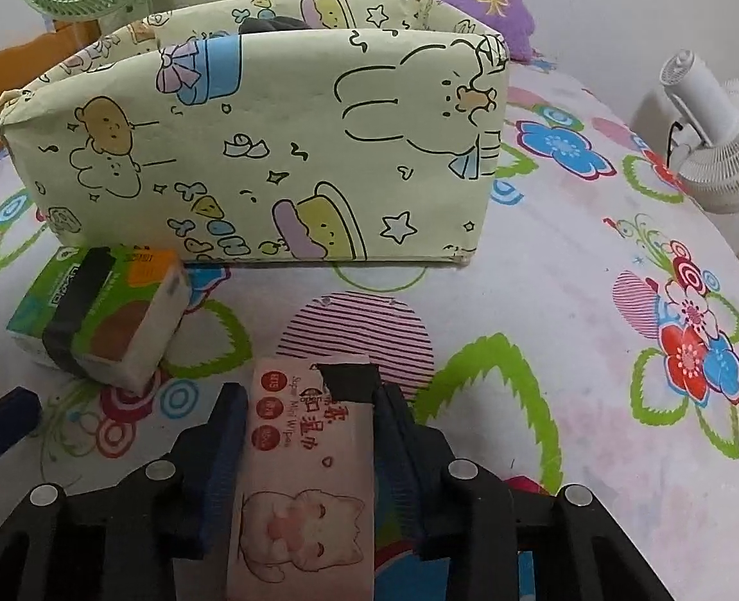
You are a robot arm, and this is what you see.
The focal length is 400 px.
> How far does the spot at <496, 478> lie from the point of view of this shot? Use a full sentence.
The z-distance from the camera to the spot at <496, 478> is 7.7cm.
> How far does the spot at <263, 402> lie from the point of view of this shot? Use a full sentence.
The z-distance from the camera to the spot at <263, 402> is 11.7cm.
> How far does the spot at <112, 84> lie from the point of view of this shot? Use a full sentence.
The z-distance from the camera to the spot at <112, 84> is 9.1cm.
> How far does the spot at <413, 508> lie from the point of view of this shot? Use a full sentence.
The z-distance from the camera to the spot at <413, 508> is 7.3cm.
> How far does the spot at <134, 387> lie from the point of view of this shot? Use a full sentence.
The z-distance from the camera to the spot at <134, 387> is 12.0cm.
> How far does the spot at <492, 239> lie from the point of view of this shot? Use a full sentence.
The z-distance from the camera to the spot at <492, 239> is 18.5cm.
> Would the spot at <206, 312> be more than 30cm from the camera in this shot? (Y/N)
N
